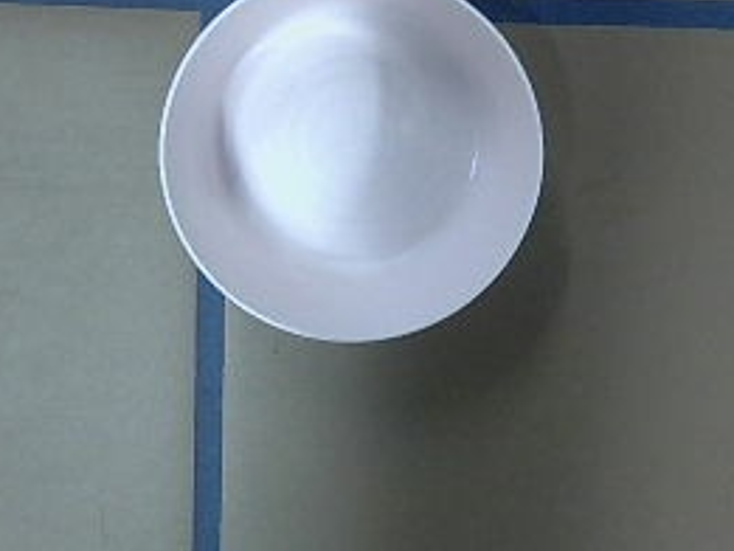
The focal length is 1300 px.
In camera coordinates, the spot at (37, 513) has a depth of 19.1 in.
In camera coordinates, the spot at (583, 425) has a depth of 18.6 in.
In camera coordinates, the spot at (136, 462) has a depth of 18.9 in.
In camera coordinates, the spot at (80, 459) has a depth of 18.9 in.
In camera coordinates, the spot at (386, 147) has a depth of 17.7 in.
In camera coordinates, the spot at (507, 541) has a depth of 19.0 in.
